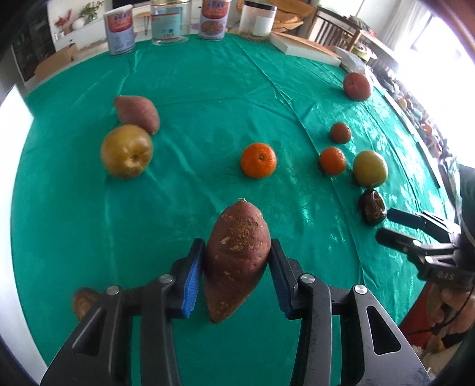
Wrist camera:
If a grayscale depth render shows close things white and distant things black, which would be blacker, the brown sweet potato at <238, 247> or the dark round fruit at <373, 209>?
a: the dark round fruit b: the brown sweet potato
a
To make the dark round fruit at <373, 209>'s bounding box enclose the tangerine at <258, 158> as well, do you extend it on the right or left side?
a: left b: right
a
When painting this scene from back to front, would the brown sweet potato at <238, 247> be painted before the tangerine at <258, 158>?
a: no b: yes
a
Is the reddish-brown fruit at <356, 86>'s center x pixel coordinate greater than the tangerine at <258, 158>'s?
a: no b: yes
b
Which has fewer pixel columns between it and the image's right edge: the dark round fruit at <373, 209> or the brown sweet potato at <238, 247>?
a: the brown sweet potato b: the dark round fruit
b
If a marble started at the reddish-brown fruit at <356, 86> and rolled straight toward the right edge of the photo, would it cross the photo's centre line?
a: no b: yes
a
